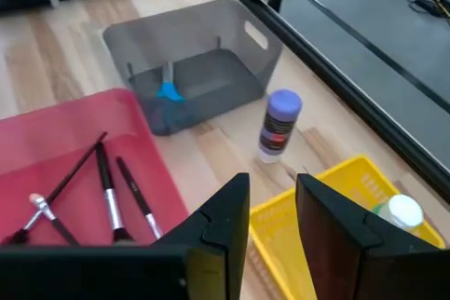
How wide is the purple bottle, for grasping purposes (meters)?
approximately 0.031 m
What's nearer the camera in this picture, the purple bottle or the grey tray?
the purple bottle
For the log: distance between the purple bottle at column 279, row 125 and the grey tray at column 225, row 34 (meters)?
approximately 0.229 m
